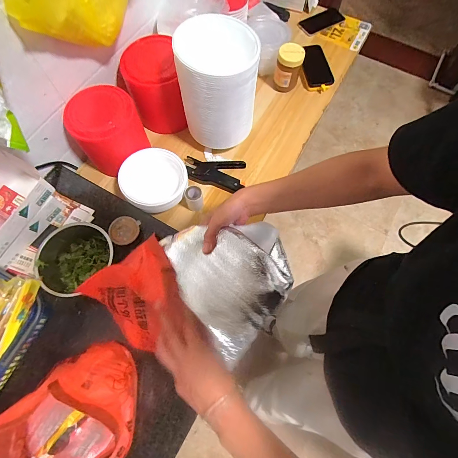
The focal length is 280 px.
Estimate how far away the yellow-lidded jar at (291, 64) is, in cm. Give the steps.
Endpoints: (295, 43), (279, 91)
True size ~ 14.6 cm
Size in the image = sqrt((295 - 279)**2 + (91 - 43)**2) = 51 px
Depth = focal length * true size / size in the image = 280 * 14.6 / 51 = 80.2 cm
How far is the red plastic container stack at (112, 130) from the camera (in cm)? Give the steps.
Endpoints: (78, 91), (129, 156)
True size ~ 20.0 cm
Size in the image = sqrt((129 - 78)**2 + (156 - 91)**2) = 83 px
Depth = focal length * true size / size in the image = 280 * 20.0 / 83 = 67.5 cm
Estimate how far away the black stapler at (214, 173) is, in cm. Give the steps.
Endpoints: (184, 161), (245, 167)
True size ~ 16.0 cm
Size in the image = sqrt((245 - 184)**2 + (167 - 161)**2) = 61 px
Depth = focal length * true size / size in the image = 280 * 16.0 / 61 = 73.4 cm
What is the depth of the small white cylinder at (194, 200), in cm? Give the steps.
Endpoints: (193, 185), (193, 211)
True size ~ 6.3 cm
Size in the image = 211 - 185 = 26 px
Depth = focal length * true size / size in the image = 280 * 6.3 / 26 = 67.8 cm
